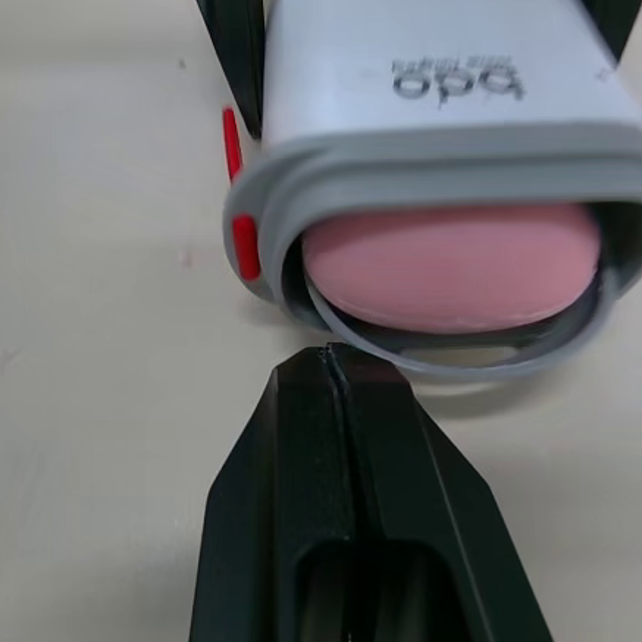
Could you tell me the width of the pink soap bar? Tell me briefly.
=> Around 1.9 cm, I'd say.
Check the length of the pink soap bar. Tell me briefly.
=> It comes to about 4.6 cm.
